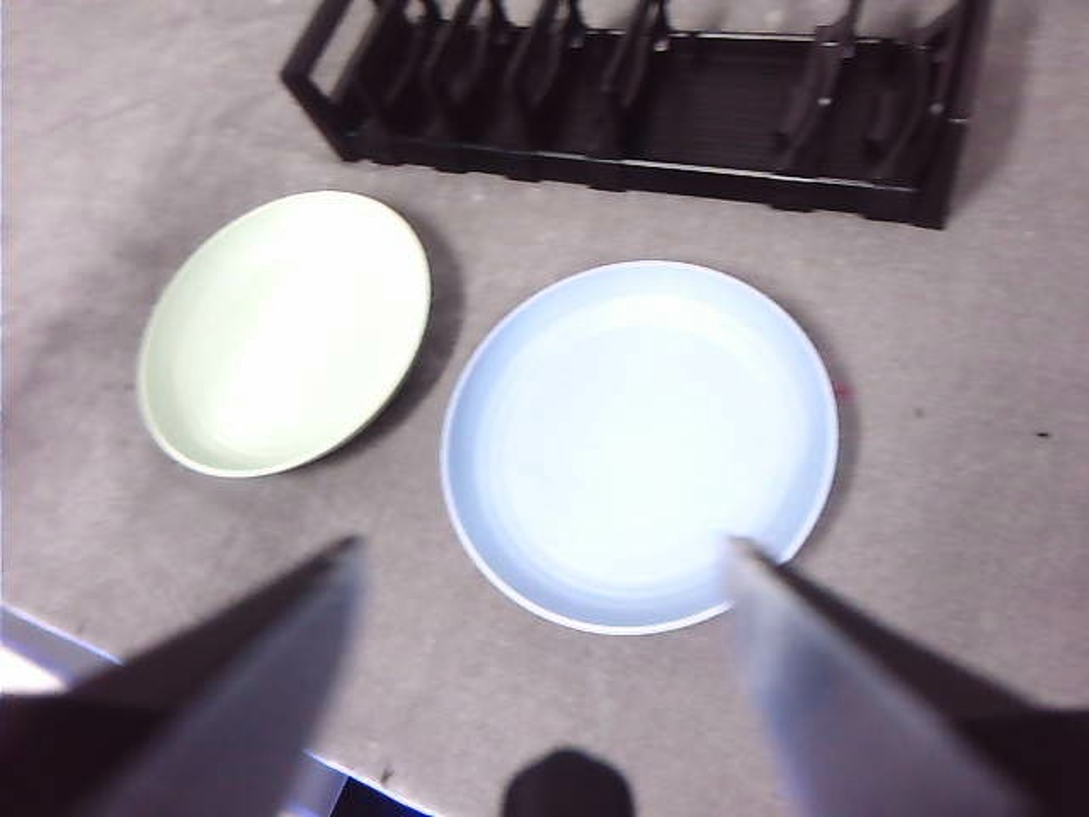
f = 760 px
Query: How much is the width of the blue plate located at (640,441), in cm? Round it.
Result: ~20cm
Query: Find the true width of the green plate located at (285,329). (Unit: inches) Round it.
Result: ~8in
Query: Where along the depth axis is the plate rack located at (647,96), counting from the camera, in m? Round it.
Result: ~0.49m
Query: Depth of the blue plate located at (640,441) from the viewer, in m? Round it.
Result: ~0.41m
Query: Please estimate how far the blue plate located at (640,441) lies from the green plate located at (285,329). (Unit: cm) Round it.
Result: ~25cm
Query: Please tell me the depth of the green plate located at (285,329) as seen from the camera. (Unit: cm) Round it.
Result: ~50cm
